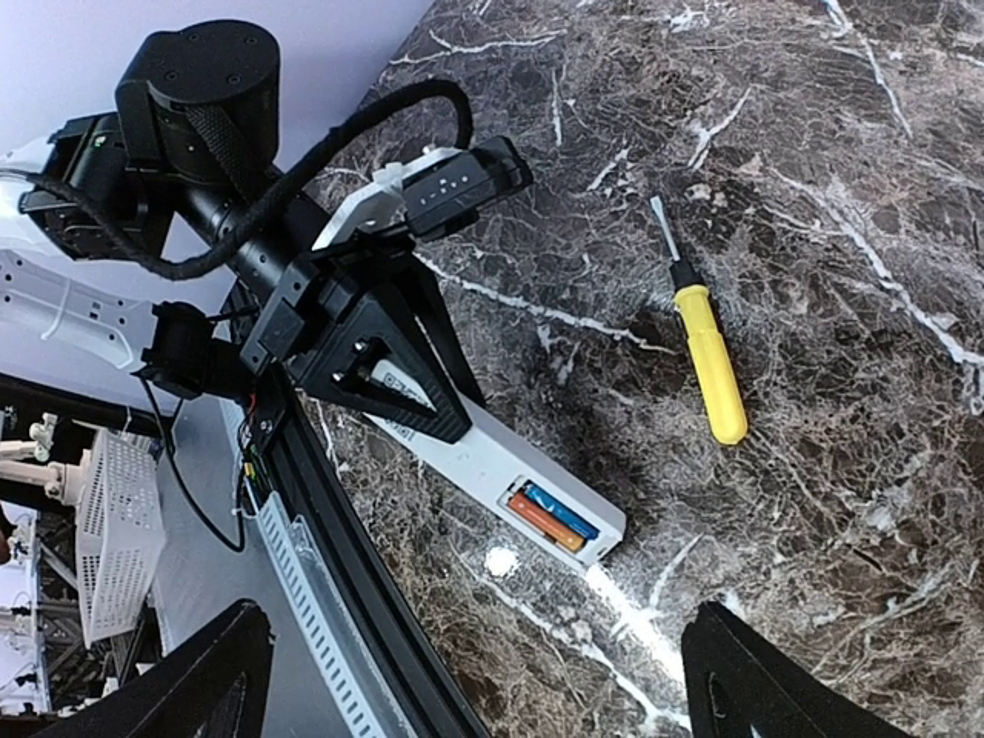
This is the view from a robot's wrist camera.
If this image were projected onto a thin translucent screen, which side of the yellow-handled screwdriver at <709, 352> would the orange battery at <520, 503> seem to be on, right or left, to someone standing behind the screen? right
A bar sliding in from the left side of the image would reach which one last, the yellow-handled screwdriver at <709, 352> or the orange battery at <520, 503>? the yellow-handled screwdriver
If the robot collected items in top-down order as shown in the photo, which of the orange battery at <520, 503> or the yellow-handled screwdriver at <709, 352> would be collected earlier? the yellow-handled screwdriver
